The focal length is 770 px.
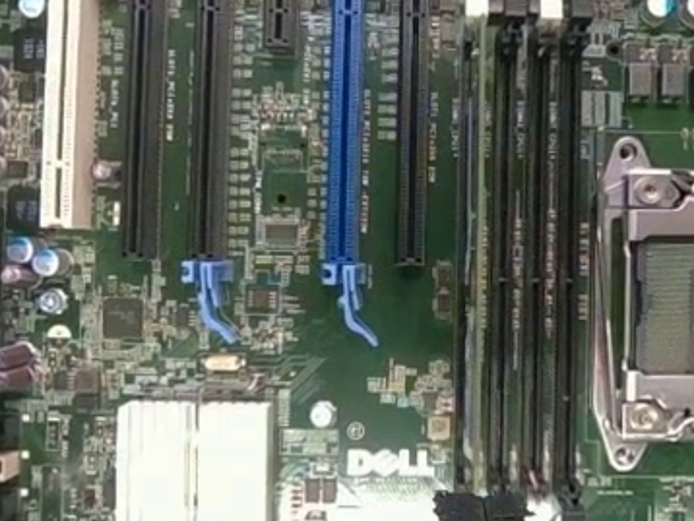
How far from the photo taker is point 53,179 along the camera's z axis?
0.233m

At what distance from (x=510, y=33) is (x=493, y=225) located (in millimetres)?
58

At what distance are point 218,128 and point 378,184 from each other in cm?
5.2

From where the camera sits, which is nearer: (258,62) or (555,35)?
(555,35)

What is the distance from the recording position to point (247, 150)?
9.51 inches

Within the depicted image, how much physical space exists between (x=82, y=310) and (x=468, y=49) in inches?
5.66

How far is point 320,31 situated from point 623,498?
174mm

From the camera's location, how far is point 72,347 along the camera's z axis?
0.809 feet

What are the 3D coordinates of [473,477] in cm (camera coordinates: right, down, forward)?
(3.9, 6.6, 23.2)

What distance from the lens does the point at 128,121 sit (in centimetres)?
24.0

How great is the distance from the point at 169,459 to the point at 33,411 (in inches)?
1.83

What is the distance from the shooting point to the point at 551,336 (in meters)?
0.231

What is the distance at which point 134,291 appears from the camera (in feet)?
0.803

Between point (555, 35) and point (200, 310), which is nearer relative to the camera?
point (555, 35)

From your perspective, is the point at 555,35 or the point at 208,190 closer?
the point at 555,35

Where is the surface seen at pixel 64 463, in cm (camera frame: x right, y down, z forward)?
(-8.5, 6.2, 24.7)

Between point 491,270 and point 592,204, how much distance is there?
0.038 metres

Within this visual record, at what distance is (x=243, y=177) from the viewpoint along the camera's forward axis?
0.242m

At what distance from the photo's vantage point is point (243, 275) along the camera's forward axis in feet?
0.793

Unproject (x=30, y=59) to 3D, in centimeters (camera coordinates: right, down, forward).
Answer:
(-9.6, -6.2, 24.4)

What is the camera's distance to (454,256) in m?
0.235
